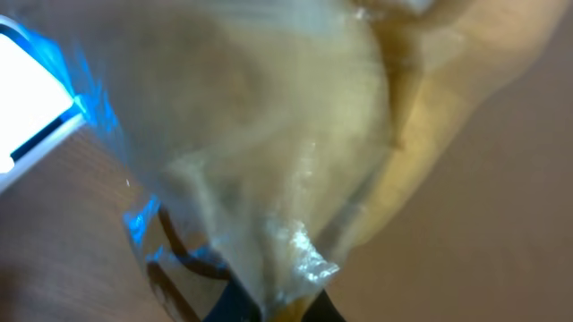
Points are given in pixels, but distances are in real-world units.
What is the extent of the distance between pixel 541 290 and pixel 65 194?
1.952 feet

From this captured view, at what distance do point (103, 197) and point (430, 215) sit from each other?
1.299 feet

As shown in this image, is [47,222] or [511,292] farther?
[511,292]

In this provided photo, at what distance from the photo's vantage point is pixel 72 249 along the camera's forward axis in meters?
0.264

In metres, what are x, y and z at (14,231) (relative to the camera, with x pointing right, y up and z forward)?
(-0.222, -0.059, 0.238)

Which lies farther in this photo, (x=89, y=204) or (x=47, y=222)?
(x=89, y=204)

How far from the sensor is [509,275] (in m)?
0.399

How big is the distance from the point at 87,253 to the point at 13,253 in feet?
0.171

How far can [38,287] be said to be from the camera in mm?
239

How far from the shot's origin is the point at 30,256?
0.241 m

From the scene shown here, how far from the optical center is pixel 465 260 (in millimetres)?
398

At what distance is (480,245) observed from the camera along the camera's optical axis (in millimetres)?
397

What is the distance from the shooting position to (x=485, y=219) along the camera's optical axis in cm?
39.4

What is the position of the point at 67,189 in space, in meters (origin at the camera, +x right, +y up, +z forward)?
(-0.202, -0.028, 0.269)

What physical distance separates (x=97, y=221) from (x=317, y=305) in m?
0.296

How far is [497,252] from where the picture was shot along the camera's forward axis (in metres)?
0.398
